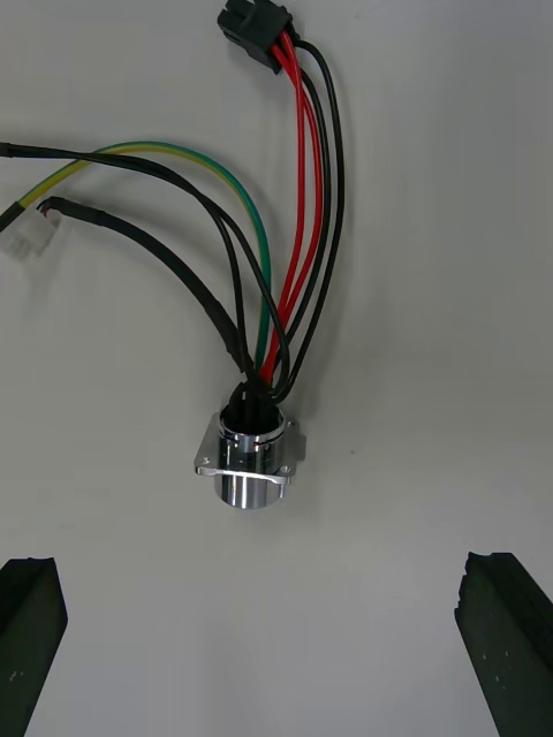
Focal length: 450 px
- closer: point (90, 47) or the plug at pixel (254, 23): plug at pixel (254, 23)
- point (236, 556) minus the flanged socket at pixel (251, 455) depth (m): 0.035
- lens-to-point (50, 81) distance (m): 0.172
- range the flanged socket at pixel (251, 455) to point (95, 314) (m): 0.088
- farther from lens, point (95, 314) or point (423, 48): point (95, 314)
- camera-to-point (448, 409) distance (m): 0.149
